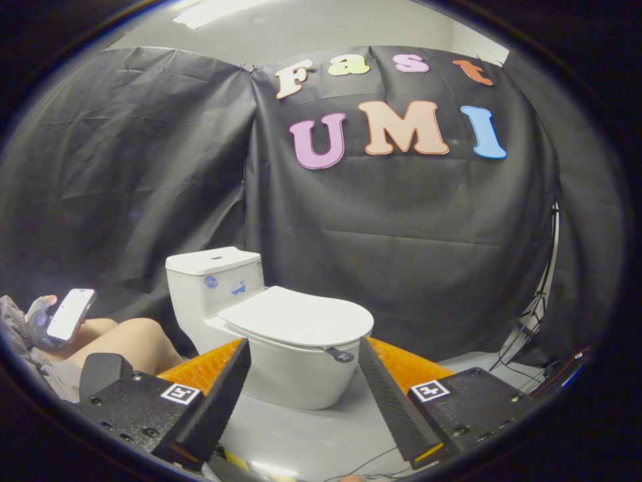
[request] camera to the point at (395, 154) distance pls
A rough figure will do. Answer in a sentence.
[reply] The estimated depth of the point at (395, 154) from the camera is 78 cm.
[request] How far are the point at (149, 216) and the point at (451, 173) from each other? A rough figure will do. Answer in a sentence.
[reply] The actual distance between the point at (149, 216) and the point at (451, 173) is close to 127 cm.
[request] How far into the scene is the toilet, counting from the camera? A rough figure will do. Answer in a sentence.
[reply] The distance from the camera to the toilet is 52 cm.
